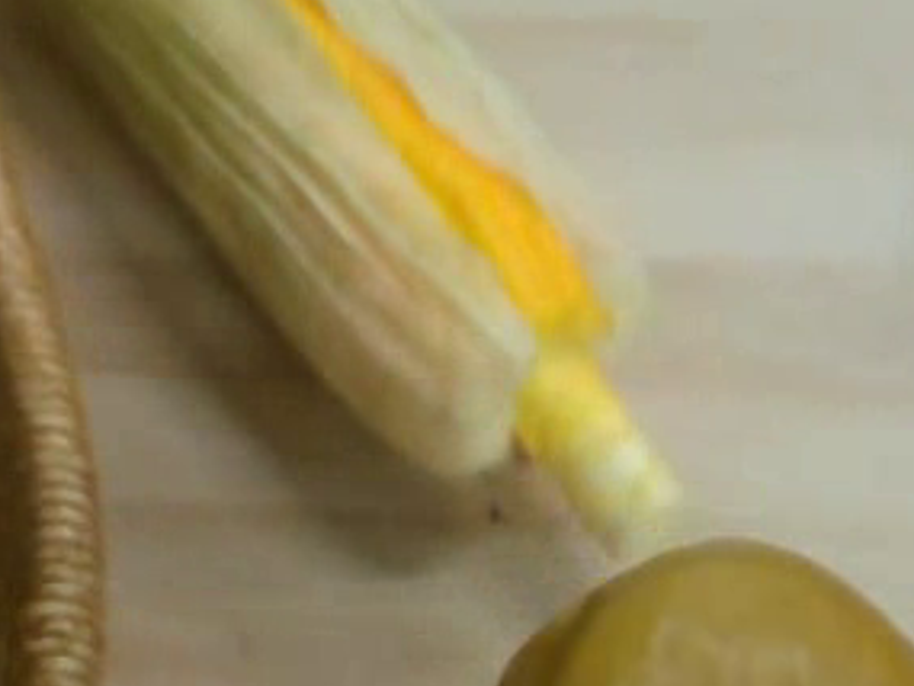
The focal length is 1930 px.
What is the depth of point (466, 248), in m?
0.305
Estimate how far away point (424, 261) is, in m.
0.305
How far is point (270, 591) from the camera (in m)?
0.340
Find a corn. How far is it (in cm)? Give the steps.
Location: (383, 197)
Edge pixels: (192, 213), (440, 20)
Size in pixels = √((440 - 192)² + (213 - 20)²) = 314 px
True size ≈ 5.3 cm
Depth = focal length × true size / size in pixels = 1930 × 5.3 / 314 = 32.6 cm
